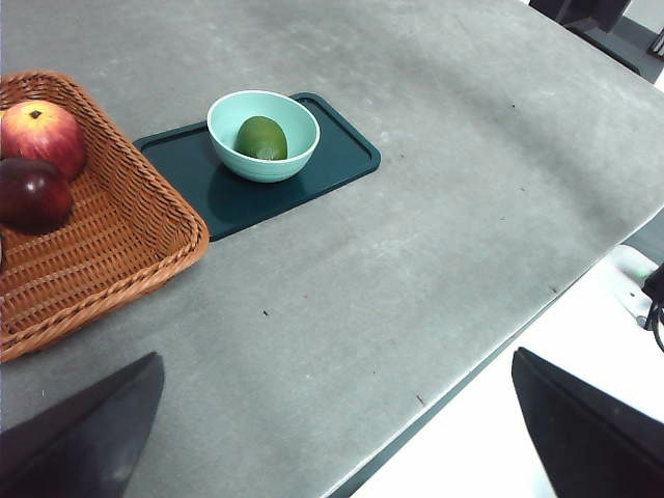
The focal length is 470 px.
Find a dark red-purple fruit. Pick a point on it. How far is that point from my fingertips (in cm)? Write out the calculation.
Where the fingertips would meet: pixel (343, 362), depth ~ 12.3 cm
Dark red-purple fruit: pixel (31, 196), depth ~ 39.0 cm
Forward = object depth - fingertip depth = 39.0 - 12.3 = 26.7 cm
Right of the fingertips ~ -25.5 cm
Down from the fingertips ~ -7.3 cm
Distance = sqrt(forward**2 + right**2 + down**2) = sqrt(26.7**2 + (-25.5)**2 + (-7.3)**2) = 37.6 cm
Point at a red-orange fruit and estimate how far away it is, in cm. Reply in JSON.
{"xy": [42, 136], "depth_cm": 41.6}
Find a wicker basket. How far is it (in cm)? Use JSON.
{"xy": [94, 260], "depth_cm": 42.0}
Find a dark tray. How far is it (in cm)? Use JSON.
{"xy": [332, 156], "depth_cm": 58.5}
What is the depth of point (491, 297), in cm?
49.8
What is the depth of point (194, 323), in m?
0.413
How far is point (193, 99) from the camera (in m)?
0.607
